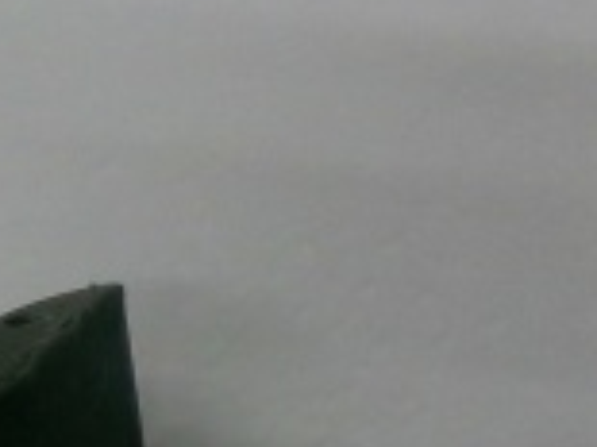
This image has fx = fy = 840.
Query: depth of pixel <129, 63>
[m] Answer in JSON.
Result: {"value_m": 0.135}
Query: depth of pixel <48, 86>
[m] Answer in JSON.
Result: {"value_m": 0.135}
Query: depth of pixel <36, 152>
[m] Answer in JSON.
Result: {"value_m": 0.129}
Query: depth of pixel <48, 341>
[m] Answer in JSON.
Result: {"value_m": 0.077}
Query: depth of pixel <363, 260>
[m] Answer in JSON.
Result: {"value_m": 0.111}
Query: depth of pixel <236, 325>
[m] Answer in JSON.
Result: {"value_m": 0.110}
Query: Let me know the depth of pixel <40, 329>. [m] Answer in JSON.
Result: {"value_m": 0.079}
